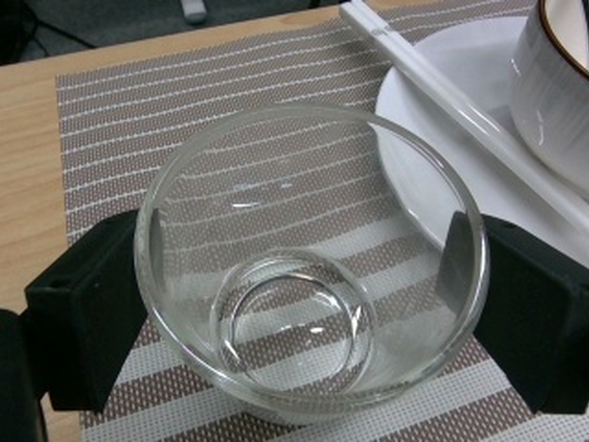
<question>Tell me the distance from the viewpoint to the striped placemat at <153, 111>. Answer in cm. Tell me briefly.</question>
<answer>Maybe 21.5 cm.</answer>
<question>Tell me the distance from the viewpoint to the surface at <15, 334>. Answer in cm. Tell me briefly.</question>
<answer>Maybe 6.0 cm.</answer>
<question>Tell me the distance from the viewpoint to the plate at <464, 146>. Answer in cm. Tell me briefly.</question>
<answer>Maybe 20.3 cm.</answer>
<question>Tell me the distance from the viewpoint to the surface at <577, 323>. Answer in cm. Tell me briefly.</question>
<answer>Maybe 7.1 cm.</answer>
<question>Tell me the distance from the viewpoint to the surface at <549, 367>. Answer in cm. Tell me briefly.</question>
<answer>Maybe 7.5 cm.</answer>
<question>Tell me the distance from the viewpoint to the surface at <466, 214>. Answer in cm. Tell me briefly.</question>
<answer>Maybe 8.9 cm.</answer>
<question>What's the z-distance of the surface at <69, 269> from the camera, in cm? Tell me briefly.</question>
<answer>7.0 cm from the camera.</answer>
